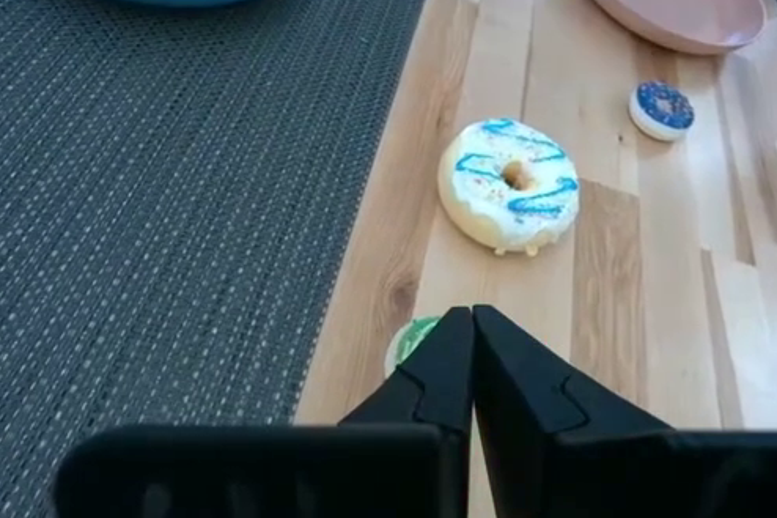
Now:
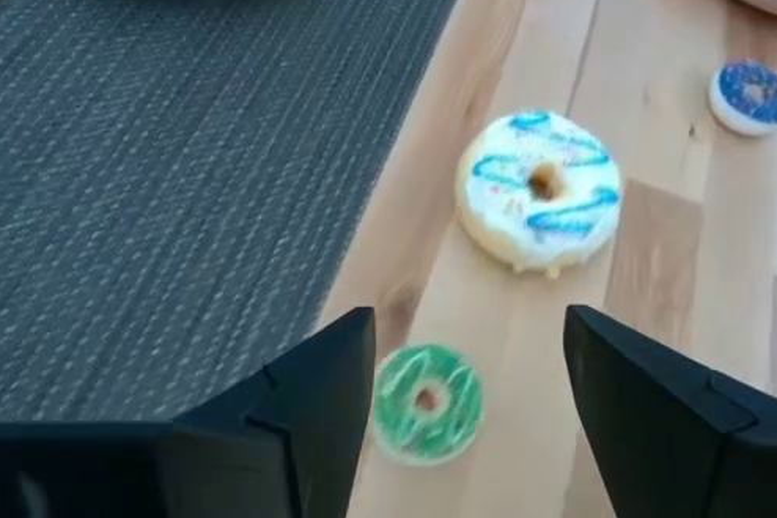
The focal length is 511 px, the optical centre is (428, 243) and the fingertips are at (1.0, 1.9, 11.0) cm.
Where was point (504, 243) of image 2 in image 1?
[488, 227]
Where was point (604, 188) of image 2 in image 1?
[566, 177]
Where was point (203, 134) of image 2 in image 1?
[200, 145]
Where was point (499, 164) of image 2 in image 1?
[478, 160]
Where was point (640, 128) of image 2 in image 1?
[580, 136]
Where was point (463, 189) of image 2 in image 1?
[448, 184]
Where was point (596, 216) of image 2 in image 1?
[562, 200]
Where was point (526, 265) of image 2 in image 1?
[507, 246]
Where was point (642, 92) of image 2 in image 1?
[577, 107]
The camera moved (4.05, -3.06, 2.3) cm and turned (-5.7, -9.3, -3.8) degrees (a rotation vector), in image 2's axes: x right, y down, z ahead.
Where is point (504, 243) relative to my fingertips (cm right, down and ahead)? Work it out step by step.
Same point in image 1: (488, 227)
Lens distortion: small
With the camera's turn undone = (488, 227) rotated by (5.7, 9.3, 3.8) degrees = (578, 181)
Disparity in x = 578 − 504 = 74 px
Pixels from centre = 578 − 428 = 150 px
Depth = (focal length × move right − pixels from centre × move ahead) / disparity = (511 × 4.05 − 150 × 2.3) / 74 = (2069.55 − 345) / 74 = 1724.55 / 74 = 23.3 cm
Right of the camera = (x − centre x) × depth / focal length = (504 − 428) × 23.3 / 511 = 3.5 cm
Down from the camera = (y − centre y) × depth / focal length = (243 − 243) × 23.3 / 511 = 0.0 cm
Offset = (right, down, depth) − fingertips = (3.5, 0.0, 23.3) − (1.0, 1.9, 11.0) = (2.5, -1.9, 12.3) cm
Would closing now pinch that exact spot? no
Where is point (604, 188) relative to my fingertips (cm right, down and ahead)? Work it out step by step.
Same point in image 1: (566, 177)
Lens distortion: small
With the camera's turn undone = (566, 177) rotated by (5.7, 9.3, 3.8) degrees = (670, 132)
Disparity in x = 670 − 604 = 66 px
Pixels from centre = 670 − 428 = 242 px
Depth = (focal length × move right − pixels from centre × move ahead) / disparity = (511 × 4.05 − 242 × 2.3) / 66 = (2069.55 − 556.6) / 66 = 1512.95 / 66 = 22.9 cm
Right of the camera = (x − centre x) × depth / focal length = (604 − 428) × 22.9 / 511 = 7.9 cm
Down from the camera = (y − centre y) × depth / focal length = (188 − 243) × 22.9 / 511 = -2.5 cm
Offset = (right, down, depth) − fingertips = (7.9, -2.5, 22.9) − (1.0, 1.9, 11.0) = (6.9, -4.4, 11.9) cm
Would closing now pinch that exact spot? no
